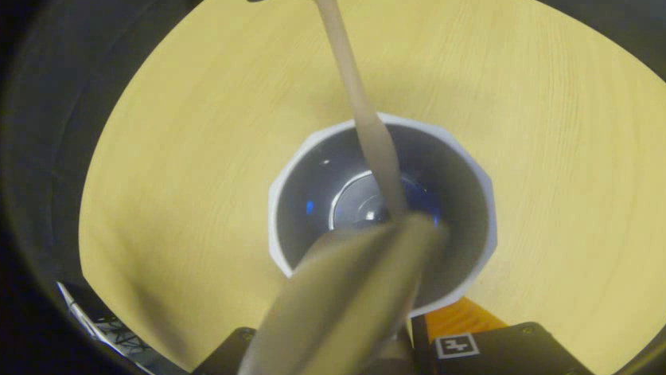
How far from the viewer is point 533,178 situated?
162mm

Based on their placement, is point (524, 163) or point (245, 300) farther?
point (245, 300)

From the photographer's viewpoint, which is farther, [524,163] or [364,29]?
[364,29]

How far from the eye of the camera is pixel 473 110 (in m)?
0.180

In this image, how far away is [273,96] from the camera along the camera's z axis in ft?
0.712

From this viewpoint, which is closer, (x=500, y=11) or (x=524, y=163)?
(x=524, y=163)

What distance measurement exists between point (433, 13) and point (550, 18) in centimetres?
18.1

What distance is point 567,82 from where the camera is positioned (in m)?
0.160

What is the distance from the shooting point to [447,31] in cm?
19.6

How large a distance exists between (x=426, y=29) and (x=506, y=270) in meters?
0.267

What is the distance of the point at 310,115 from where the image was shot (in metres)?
0.206

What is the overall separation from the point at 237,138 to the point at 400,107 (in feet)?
0.479

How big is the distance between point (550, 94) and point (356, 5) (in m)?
0.239

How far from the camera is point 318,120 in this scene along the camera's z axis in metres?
0.204

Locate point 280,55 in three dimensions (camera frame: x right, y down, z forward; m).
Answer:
(-0.060, -0.147, 0.224)

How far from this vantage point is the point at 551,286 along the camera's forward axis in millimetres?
144

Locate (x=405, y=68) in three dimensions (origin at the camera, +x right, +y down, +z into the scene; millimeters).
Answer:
(61, -118, 198)
